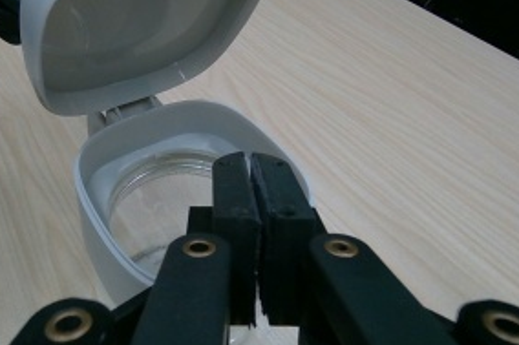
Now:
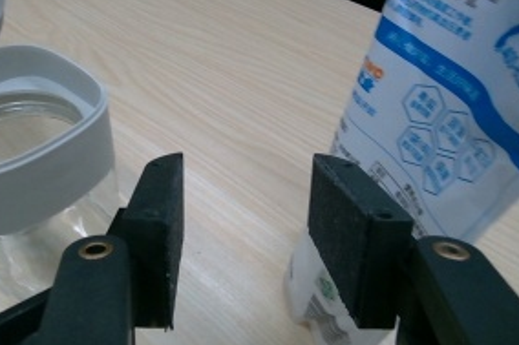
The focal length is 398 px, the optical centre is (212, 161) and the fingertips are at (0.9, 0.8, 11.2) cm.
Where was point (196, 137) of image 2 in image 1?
[337, 203]
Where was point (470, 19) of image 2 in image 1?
out of view
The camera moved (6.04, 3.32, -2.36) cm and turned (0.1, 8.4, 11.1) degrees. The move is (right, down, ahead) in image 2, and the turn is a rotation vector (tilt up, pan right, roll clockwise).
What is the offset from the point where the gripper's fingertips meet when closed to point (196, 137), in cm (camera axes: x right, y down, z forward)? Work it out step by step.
Same point in image 1: (337, 203)
Lens distortion: small
Corrected for the turn = (337, 203) rotated by (-0.1, -8.4, -11.1) degrees = (281, 184)
Disparity in x = 281 − 196 = 85 px
Pixels from centre = 281 − 212 = 69 px
Depth = (focal length × move right − pixels from centre × move ahead) / disparity = (398 × 6.04 − 69 × (-2.36)) / 85 = (2403.92 − (-162.84)) / 85 = 2566.76 / 85 = 30.2 cm
Right of the camera = (x − centre x) × depth / focal length = (196 − 212) × 30.2 / 398 = -1.2 cm
Down from the camera = (y − centre y) × depth / focal length = (137 − 161) × 30.2 / 398 = -1.8 cm
Offset = (right, down, depth) − fingertips = (-1.2, -1.8, 30.2) − (0.9, 0.8, 11.2) = (-2.1, -2.6, 19.0) cm
Between the fingers? no
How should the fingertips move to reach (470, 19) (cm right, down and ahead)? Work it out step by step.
Same point in image 1: out of view, so can't triangulate
Depth by eye ≈ 10.9 cm
Right of the camera ≈ 7.2 cm
Down from the camera ≈ -4.0 cm
Offset = (right, down, depth) − fingertips = (7.2, -4.0, 10.9) − (0.9, 0.8, 11.2) = (6.3, -4.8, -0.3) cm
Between the fingers? no
